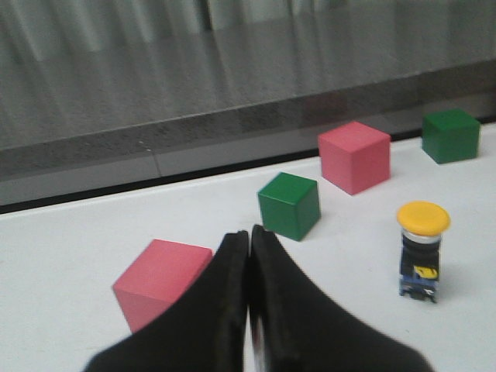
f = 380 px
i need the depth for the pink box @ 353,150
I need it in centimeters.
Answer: 42.8 centimeters
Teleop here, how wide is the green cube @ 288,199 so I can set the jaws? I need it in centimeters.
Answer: 7.3 centimeters
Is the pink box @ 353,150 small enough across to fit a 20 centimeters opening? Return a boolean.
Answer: true
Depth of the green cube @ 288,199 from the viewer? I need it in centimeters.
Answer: 38.6 centimeters
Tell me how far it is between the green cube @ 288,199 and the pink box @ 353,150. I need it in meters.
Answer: 0.102 meters
